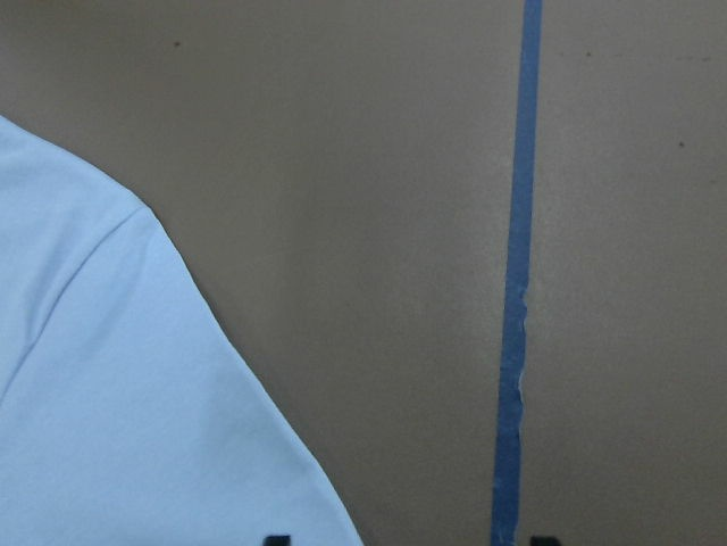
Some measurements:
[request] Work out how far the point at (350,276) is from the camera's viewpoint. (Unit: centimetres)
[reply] 25.2 cm
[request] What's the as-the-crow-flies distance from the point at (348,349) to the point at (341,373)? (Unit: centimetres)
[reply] 1.1 cm
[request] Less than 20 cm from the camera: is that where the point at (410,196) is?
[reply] No
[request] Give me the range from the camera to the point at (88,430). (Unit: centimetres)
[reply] 23.3 cm
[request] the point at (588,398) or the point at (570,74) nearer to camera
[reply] The point at (588,398)
